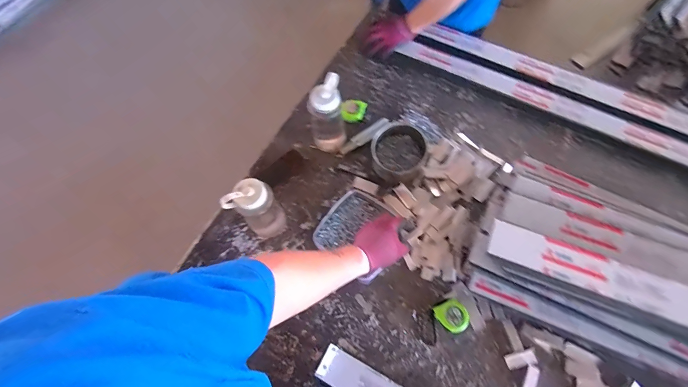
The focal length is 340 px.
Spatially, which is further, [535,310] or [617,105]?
[617,105]

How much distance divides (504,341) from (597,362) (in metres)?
0.192

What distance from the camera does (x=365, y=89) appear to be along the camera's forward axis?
1097mm

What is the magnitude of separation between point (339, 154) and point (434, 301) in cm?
47.6

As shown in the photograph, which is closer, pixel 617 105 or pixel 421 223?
pixel 421 223

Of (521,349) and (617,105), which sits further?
(617,105)

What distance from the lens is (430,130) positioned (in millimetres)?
1020

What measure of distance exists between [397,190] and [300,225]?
274 mm

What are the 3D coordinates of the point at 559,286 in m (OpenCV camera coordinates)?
(0.411, 0.177, 0.651)

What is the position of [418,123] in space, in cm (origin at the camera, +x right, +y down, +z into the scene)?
(22.7, -21.3, 103.5)

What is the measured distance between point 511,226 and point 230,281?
51.8 cm

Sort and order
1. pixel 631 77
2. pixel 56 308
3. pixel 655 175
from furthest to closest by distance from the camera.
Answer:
pixel 631 77 → pixel 655 175 → pixel 56 308

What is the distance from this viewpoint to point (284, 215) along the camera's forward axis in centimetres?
87.1

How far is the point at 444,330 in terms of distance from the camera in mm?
769

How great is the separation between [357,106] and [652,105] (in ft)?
2.840

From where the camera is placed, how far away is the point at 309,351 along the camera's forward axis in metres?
0.769

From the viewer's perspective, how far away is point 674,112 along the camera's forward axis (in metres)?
1.003

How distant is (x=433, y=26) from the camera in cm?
108.2

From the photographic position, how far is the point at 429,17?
1070 millimetres

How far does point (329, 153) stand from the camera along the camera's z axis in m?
1.009

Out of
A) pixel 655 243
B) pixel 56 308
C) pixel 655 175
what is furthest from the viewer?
pixel 655 175

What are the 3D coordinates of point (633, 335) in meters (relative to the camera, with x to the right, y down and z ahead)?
(0.549, 0.270, 0.648)

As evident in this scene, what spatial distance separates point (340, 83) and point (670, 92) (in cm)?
156.7
